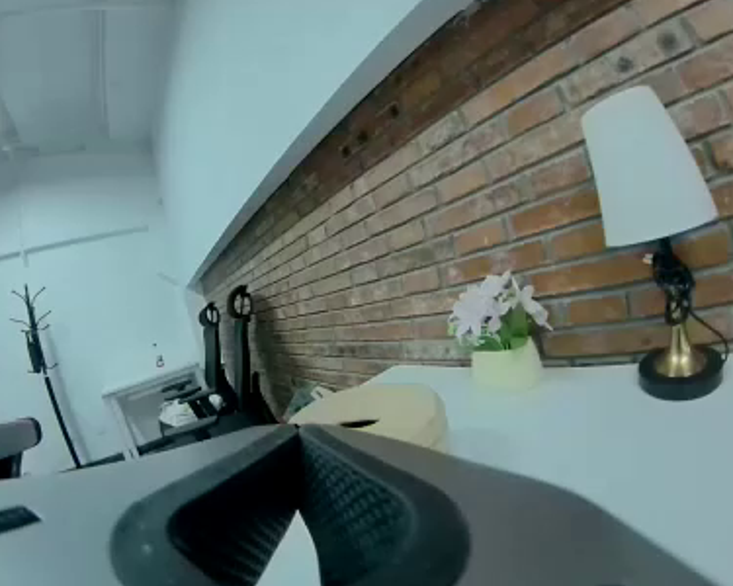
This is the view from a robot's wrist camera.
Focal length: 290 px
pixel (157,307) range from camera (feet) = 8
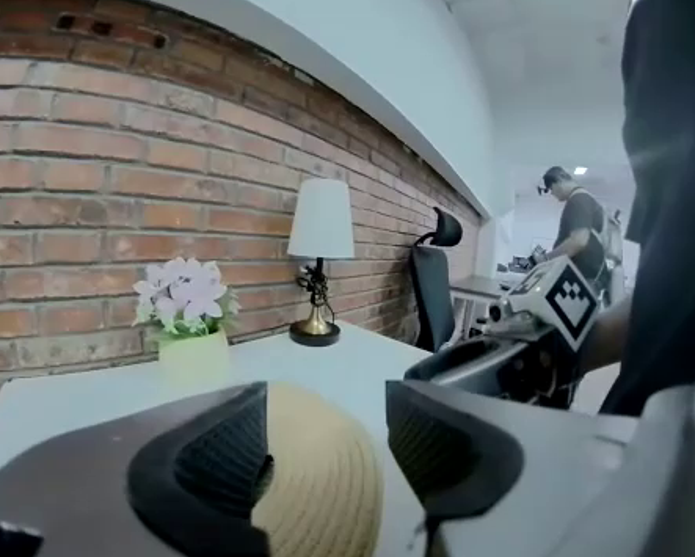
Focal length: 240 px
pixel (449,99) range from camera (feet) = 3
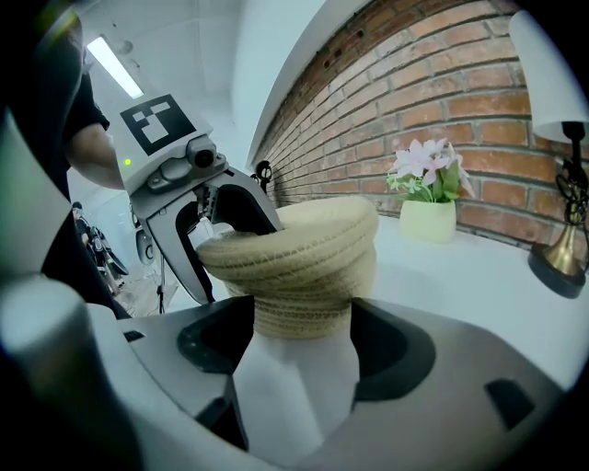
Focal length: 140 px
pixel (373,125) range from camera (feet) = 1
